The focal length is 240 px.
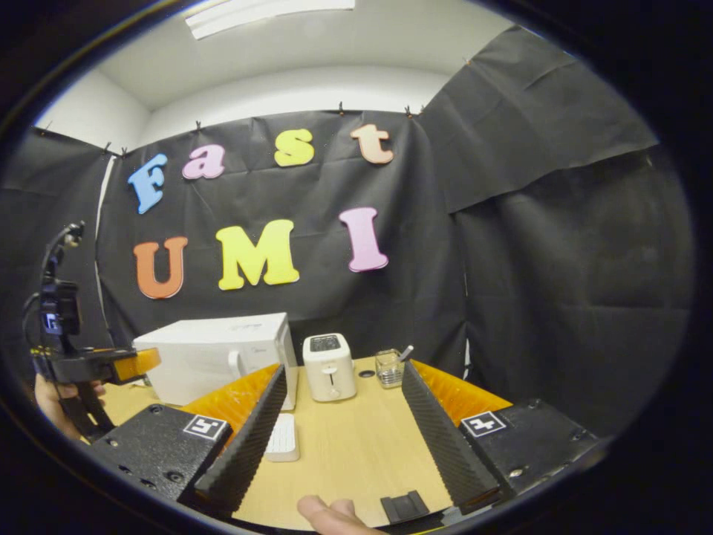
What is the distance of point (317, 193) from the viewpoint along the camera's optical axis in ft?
3.336

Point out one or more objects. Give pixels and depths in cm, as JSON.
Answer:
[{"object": "white block", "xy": [283, 437], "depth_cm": 35.0}, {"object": "microwave", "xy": [220, 357], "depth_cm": 45.4}]

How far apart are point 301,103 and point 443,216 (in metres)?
1.092

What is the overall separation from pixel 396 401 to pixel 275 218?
0.910 metres

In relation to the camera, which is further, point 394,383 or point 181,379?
point 394,383

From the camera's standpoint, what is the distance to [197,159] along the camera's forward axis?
0.897 metres

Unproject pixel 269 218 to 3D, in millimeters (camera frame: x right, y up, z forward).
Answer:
(-374, 248, 976)

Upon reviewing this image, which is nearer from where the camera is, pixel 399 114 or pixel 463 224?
pixel 463 224

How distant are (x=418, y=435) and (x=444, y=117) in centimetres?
138.6

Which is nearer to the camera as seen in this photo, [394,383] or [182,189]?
[394,383]

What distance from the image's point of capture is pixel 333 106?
1094 millimetres

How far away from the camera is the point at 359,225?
100.6 cm

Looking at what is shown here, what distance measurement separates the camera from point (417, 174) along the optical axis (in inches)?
42.01

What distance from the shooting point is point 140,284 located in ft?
2.447

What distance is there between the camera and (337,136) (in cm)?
106.1

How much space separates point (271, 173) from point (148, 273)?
78.5 cm

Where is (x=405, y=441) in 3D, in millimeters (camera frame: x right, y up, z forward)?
(111, -397, 355)

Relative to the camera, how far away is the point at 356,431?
41.1cm
